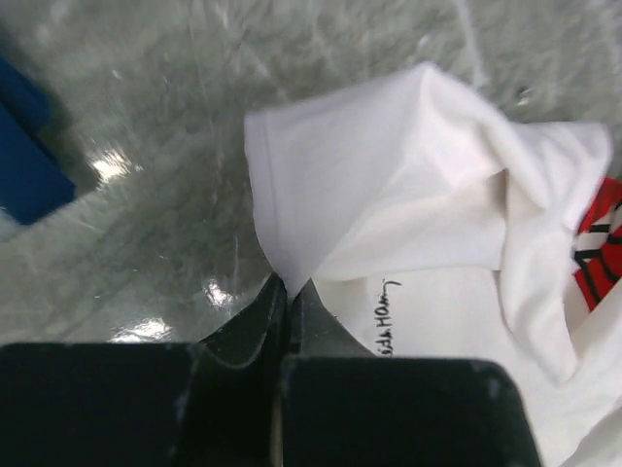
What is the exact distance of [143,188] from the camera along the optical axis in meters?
0.179

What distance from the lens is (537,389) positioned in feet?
0.967

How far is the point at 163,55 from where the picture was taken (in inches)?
6.74

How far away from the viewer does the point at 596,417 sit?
327mm

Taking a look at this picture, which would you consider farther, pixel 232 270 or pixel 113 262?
pixel 232 270

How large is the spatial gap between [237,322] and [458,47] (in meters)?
0.217

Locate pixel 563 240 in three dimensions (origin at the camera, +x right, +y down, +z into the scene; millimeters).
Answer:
(163, 3, 242)

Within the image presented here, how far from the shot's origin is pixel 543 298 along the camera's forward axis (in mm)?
255

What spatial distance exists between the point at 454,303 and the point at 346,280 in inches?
3.37

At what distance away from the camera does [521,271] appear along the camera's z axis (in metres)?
0.248

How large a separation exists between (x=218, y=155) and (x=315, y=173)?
0.053 meters

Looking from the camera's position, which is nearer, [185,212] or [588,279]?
[185,212]

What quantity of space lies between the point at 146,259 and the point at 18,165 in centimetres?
7.1

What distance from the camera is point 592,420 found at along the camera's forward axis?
328 millimetres

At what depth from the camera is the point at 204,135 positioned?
0.184 metres

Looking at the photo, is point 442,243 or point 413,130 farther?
point 442,243

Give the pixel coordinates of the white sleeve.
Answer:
[321, 195]

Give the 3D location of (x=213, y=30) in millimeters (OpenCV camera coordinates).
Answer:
(-45, -96, 176)
